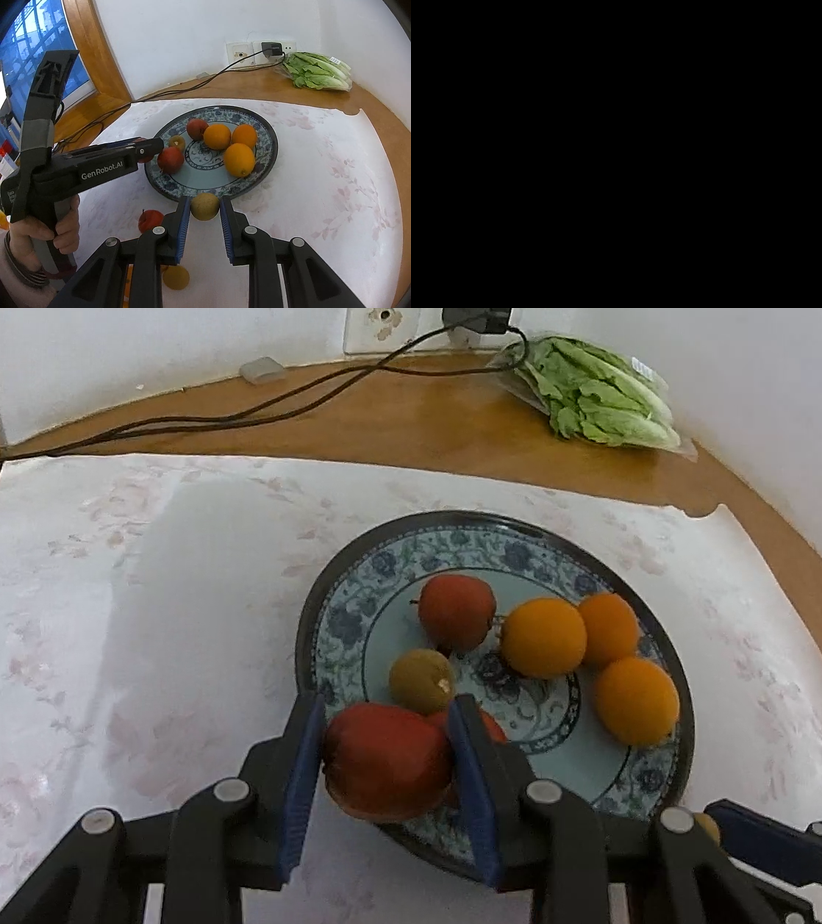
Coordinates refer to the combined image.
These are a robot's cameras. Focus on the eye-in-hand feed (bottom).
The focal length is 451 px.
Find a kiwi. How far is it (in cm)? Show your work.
Position in the image: (420, 680)
Edges: (388, 682), (454, 682)
Apparent size = 454 - 388 = 66 px
Physical size: about 2.3 cm
Depth = focal length * physical size / apparent size = 451 * 2.3 / 66 = 15.7 cm
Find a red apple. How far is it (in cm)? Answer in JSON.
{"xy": [387, 771], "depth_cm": 10.1}
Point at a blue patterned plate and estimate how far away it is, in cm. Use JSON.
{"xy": [548, 542], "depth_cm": 22.7}
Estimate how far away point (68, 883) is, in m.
0.05
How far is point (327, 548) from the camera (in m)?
0.22
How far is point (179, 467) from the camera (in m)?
0.26
